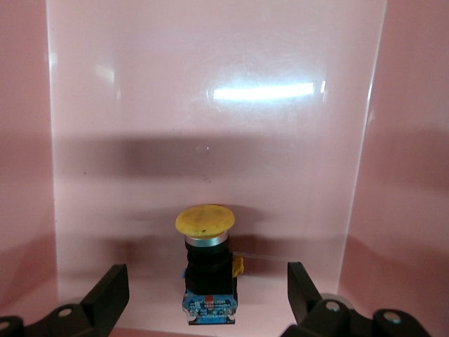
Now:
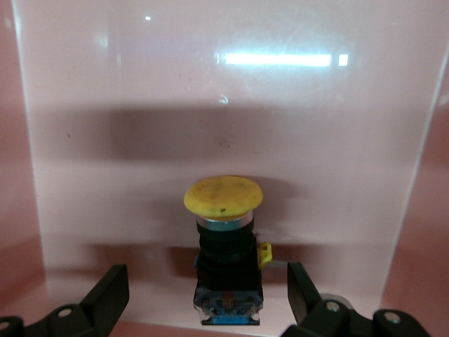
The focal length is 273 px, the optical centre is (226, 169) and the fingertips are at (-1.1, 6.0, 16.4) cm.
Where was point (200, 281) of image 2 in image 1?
[188, 288]
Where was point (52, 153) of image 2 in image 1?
[68, 174]
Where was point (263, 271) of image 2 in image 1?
[238, 278]
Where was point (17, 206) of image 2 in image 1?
[40, 216]
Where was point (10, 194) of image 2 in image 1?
[35, 206]
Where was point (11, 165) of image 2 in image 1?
[38, 182]
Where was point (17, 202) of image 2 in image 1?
[40, 212]
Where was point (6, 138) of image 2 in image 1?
[36, 161]
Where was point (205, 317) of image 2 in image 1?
[191, 318]
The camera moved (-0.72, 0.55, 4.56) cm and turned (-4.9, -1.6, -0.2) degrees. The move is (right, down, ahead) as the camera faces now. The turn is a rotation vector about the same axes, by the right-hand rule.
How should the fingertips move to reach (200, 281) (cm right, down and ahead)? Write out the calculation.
Same point in image 1: (188, 288)
Lens distortion: small
Corrected for the turn = (188, 288) rotated by (4.9, 1.6, 0.2) degrees = (196, 261)
Shift in y = 261 - 281 = -20 px
Pixels from centre = 261 - 169 = 92 px
Depth = (focal length * move down - pixels from centre * move ahead) / shift = (273 * 0.55 - 92 * 4.56) / (-20) = (150.15 - 419.52) / (-20) = -269.37 / (-20) = 13.5 cm
Right of the camera = (x - centre x) * depth / focal length = (200 - 226) * 13.5 / 273 = -1.3 cm
Down from the camera = (y - centre y) * depth / focal length = (281 - 169) * 13.5 / 273 = 5.5 cm
Offset = (right, down, depth) - fingertips = (-1.3, 5.5, 13.5) - (-1.1, 6.0, 16.4) = (-0.2, -0.5, -2.9) cm
Between the fingers? maybe
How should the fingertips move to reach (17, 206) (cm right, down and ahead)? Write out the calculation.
Same point in image 1: (40, 216)
Lens distortion: small
Corrected for the turn = (40, 216) rotated by (4.9, 1.6, 0.2) degrees = (53, 191)
Shift in x = 53 - 17 = 36 px
Pixels from centre = 53 - 226 = -173 px
Depth = (focal length * move right - pixels from centre * move ahead) / shift = (273 * (-0.72) - (-173) * 4.56) / 36 = (-196.56 - (-788.88)) / 36 = 592.32 / 36 = 16.5 cm
Right of the camera ≈ -12.8 cm
Down from the camera ≈ 2.3 cm
Offset = (right, down, depth) - fingertips = (-12.8, 2.3, 16.5) - (-1.1, 6.0, 16.4) = (-11.7, -3.7, 0.1) cm
Between the fingers? no
